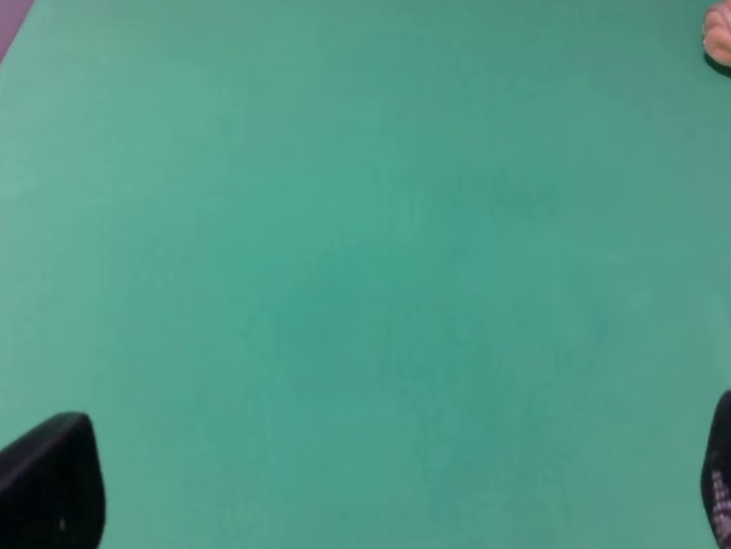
### Looking at this photo, what's the depth of point column 626, row 171 (centimetres)? Number only.
46.0

### What's the depth of point column 461, row 66 in this frame (centimetres)? Number only.
49.9

### Checking: how far is point column 227, row 350 from my camera right now (centimetres)? Number only.
37.8

### How much distance separates the camera from point column 6, row 327 (centimetres)? Number only.
37.6

### please estimate depth for point column 603, row 225
Give it in centimetres. Number only.
43.7

### Point column 285, row 527 is less than 20 centimetres from camera, true?
no

### Let me know the depth of point column 181, row 502. Give it in centimetres. Number only.
33.7

